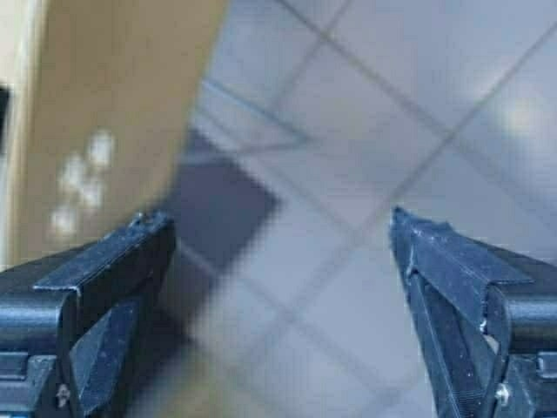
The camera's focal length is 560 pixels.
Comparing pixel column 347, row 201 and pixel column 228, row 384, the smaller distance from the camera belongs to pixel column 347, row 201.
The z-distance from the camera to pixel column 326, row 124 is 109.8 centimetres.
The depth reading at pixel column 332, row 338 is 129.5 centimetres.
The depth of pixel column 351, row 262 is 120.0 centimetres.
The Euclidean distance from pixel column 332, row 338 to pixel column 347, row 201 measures 35.0 centimetres.
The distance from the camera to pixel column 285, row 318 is 131.8 centimetres.
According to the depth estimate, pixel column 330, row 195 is 115.4 centimetres from the camera.
